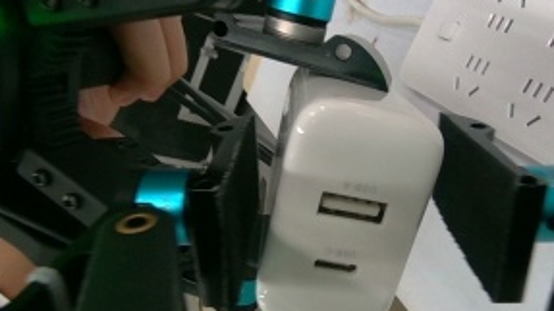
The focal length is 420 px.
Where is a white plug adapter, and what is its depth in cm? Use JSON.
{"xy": [360, 155], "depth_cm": 6.0}
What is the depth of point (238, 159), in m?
0.11
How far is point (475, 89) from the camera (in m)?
0.24
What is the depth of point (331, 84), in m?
0.07
